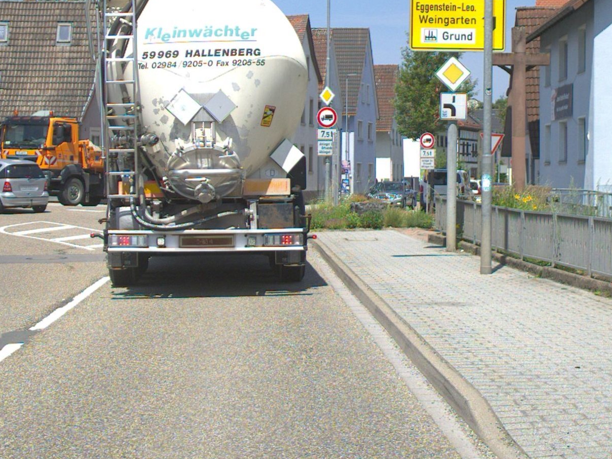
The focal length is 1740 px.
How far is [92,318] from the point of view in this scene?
17738 millimetres

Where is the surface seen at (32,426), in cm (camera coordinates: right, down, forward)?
(-165, 118, 1046)

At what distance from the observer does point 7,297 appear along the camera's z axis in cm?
2103

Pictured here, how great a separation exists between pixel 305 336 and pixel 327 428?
17.9ft

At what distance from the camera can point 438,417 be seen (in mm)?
10688

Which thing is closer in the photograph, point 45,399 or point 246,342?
point 45,399

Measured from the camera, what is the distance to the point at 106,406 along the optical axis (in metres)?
11.2

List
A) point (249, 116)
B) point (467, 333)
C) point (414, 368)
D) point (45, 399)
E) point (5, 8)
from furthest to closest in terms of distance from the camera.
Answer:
point (5, 8) > point (249, 116) > point (467, 333) > point (414, 368) > point (45, 399)

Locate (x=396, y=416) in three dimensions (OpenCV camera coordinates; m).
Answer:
(0.56, 1.14, 10.74)

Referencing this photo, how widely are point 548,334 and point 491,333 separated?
1.57 ft

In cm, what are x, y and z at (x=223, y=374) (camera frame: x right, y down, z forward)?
(-61, 107, 1290)

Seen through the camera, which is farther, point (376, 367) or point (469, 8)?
point (469, 8)

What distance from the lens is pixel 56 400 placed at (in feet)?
37.6

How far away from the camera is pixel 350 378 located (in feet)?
41.3

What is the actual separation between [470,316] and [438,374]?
3.87 meters

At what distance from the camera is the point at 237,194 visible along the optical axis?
20.1 metres

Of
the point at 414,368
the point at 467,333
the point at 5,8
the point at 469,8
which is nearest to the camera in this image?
the point at 414,368

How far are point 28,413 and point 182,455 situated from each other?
192 centimetres

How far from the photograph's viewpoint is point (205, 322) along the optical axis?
17211 mm

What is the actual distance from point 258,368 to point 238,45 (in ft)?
23.2

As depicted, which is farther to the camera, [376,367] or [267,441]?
[376,367]

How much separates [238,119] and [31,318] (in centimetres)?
343

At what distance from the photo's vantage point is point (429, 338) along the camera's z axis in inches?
566
